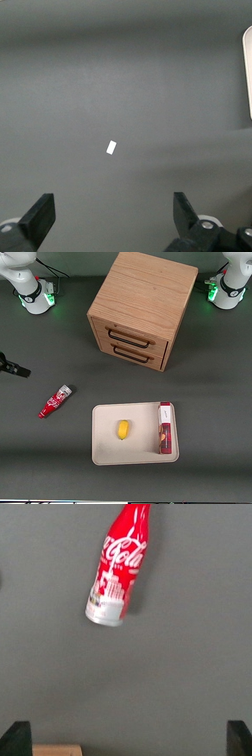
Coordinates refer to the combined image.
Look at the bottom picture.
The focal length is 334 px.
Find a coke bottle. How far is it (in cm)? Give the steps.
Position in the image: (118, 565)
Edges: (104, 544), (144, 557)
Size in the image = sqrt((144 - 104)^2 + (557 - 544)^2) = 42 px
True size ≈ 5.0 cm
Distance from the camera = focal length * true size / size in the image = 334 * 5.0 / 42 = 39.8 cm
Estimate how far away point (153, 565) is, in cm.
44.0
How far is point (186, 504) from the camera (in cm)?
41.3
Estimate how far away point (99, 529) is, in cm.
42.1
